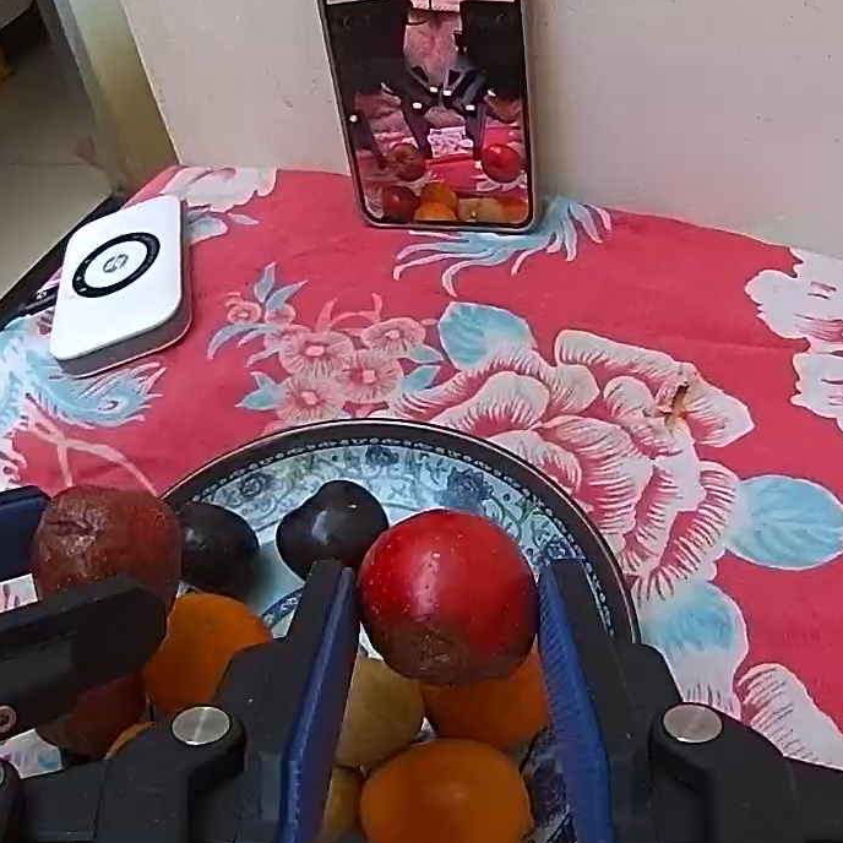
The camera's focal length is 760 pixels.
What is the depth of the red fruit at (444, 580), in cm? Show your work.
Real size ≈ 2.8 cm
Endpoints: (436, 510), (458, 683)
Size in pixels = sqrt((458 - 436)^2 + (683 - 510)^2) = 174 px
Distance from the camera = focal length * real size / size in pixels = 760 * 2.8 / 174 = 12.2 cm
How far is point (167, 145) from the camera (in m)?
1.43
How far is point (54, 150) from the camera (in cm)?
172.0
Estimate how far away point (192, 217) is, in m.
0.34
